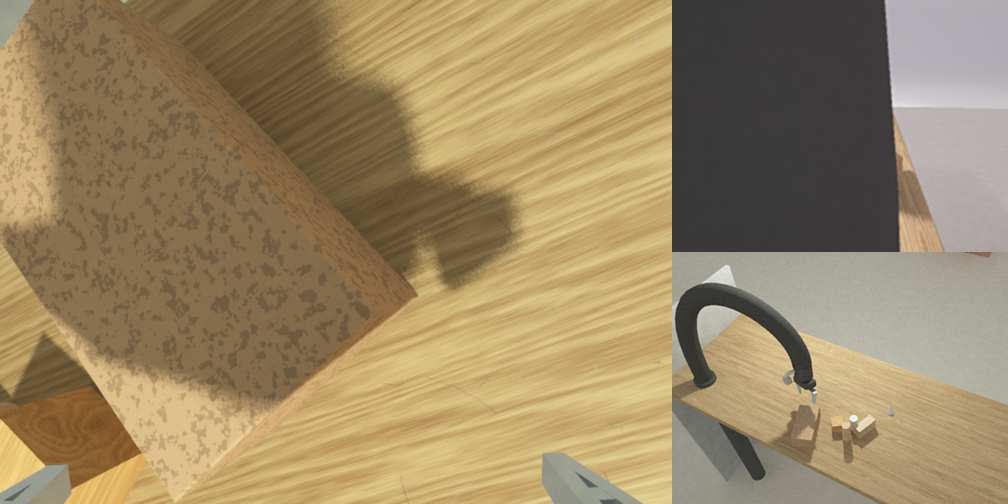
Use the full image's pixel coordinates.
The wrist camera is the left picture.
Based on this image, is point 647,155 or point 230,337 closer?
point 230,337

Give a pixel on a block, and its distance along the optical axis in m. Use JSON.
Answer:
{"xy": [73, 442], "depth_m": 0.176}

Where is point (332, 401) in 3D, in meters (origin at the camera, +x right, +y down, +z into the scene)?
(-0.001, 0.053, 0.171)

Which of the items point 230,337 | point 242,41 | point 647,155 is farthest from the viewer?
point 242,41

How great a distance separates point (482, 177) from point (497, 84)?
0.030m

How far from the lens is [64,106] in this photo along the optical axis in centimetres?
14.1

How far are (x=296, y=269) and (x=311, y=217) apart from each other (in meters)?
0.022

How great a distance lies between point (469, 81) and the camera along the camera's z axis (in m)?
0.159

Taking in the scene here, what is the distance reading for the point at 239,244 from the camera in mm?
120

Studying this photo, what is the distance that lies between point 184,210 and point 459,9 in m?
0.113

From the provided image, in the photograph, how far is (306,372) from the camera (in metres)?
0.113

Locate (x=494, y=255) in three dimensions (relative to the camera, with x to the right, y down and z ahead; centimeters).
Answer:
(5.1, 0.1, 15.4)

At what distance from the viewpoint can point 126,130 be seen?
0.133 m

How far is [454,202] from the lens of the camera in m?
0.159

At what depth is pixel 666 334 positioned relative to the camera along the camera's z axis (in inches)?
5.45

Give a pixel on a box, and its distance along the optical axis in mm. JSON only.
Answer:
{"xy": [174, 239], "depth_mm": 127}

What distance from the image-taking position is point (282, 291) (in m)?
0.116

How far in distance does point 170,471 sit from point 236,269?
0.056 m

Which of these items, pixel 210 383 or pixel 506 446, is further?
pixel 506 446
